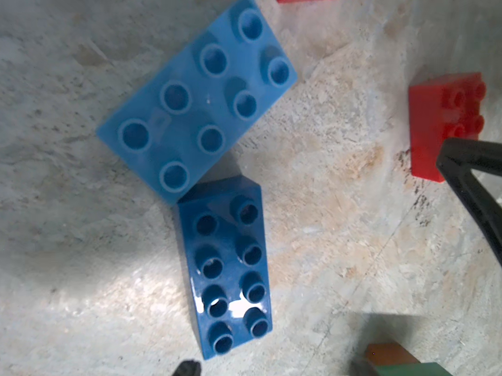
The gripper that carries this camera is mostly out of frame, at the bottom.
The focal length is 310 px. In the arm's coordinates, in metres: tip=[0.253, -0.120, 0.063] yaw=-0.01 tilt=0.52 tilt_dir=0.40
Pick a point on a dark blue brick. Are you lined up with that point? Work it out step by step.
Dark blue brick: at (226, 266)
Where the gripper would land: (232, 306)
Gap right in the picture ≈ -0.001 m
Gap up in the picture ≈ 0.016 m
Picture right, in the arm's axes = (cos(yaw), sin(yaw)) = (cos(-0.01), sin(-0.01)) = (1.000, -0.010)
Picture up, in the arm's axes = (-sin(yaw), cos(yaw)) = (0.010, 1.000)
Move = gap right × picture right + gap up × picture up = -0.001 × (1.000, -0.010) + 0.016 × (0.010, 1.000) = (-0.001, 0.016) m
Target = tip + move = (0.253, -0.120) + (-0.001, 0.016) = (0.252, -0.104) m
Distance to move = √((-0.001)² + 0.016²) = 0.016 m
Lined up (within 0.02 m)? 0.016 < 0.02, so yes
